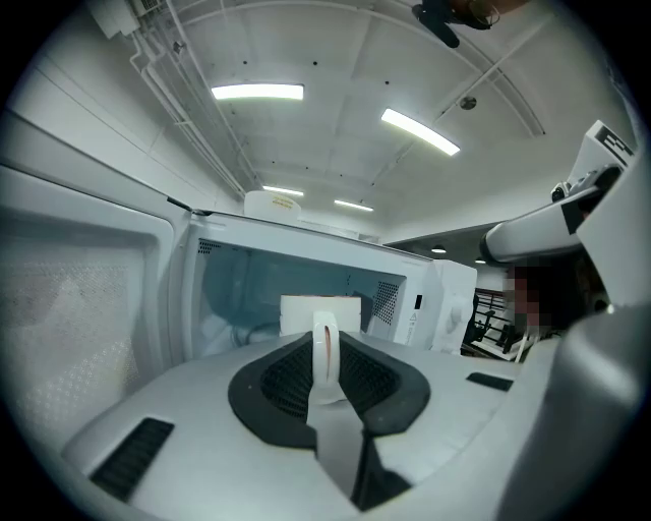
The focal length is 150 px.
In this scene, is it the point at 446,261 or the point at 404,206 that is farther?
the point at 404,206

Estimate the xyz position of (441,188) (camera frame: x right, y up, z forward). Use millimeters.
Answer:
(2832, 1677, 2992)

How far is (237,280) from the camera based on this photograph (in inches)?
14.03

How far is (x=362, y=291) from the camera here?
0.336 m

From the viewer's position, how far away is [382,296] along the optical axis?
0.838ft

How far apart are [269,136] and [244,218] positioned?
4334 mm

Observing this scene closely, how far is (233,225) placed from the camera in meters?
0.157

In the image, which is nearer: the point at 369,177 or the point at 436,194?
the point at 436,194

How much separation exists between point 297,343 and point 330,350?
0.025m

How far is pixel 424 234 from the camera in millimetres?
3562

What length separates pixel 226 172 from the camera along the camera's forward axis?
3.173m

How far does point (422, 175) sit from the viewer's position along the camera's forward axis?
3.346 metres

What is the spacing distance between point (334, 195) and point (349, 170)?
56.04 inches

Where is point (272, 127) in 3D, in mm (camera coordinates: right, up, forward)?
(-1185, 2963, 2767)

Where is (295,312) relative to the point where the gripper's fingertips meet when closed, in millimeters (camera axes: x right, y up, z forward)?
(-31, 10, 6)

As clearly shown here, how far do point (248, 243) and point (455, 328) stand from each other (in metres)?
0.321

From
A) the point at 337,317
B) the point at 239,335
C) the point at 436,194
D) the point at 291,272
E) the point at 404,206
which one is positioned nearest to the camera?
the point at 337,317

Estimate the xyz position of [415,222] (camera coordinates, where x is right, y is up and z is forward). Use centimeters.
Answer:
(256.7, 101.2, 391.1)

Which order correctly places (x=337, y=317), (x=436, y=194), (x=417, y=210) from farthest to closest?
(x=417, y=210) → (x=436, y=194) → (x=337, y=317)

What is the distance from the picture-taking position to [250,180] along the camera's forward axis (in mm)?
4688

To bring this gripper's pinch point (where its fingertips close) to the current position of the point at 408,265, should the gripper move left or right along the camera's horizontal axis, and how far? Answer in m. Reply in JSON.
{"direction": "right", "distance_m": 0.112}

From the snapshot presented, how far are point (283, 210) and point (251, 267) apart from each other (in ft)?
0.819

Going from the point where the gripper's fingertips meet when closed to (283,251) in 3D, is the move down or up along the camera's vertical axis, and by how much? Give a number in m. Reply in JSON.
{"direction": "up", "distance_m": 0.061}

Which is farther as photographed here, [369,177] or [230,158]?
[369,177]

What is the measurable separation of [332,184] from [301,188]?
1172mm

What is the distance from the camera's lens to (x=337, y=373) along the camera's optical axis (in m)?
0.099

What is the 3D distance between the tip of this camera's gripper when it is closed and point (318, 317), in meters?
0.015
